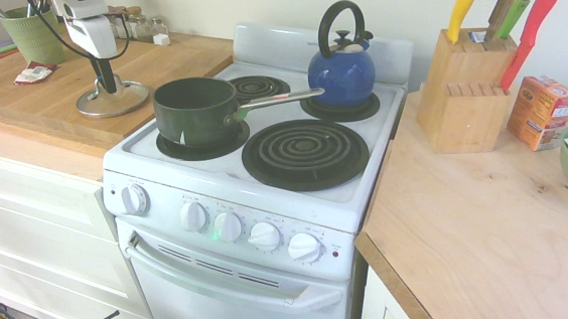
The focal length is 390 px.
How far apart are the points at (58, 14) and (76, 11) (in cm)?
7.7
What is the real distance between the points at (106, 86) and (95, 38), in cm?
13.5
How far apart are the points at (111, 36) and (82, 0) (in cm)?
7.9
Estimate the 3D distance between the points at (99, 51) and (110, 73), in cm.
9.7
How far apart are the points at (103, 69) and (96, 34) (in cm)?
10.5
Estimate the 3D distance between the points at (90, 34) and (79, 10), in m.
0.04
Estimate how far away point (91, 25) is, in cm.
72.9
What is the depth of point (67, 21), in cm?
77.3
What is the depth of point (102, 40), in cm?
74.4
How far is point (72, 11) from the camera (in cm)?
71.0
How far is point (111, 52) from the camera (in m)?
0.76
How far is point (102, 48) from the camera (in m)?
0.75
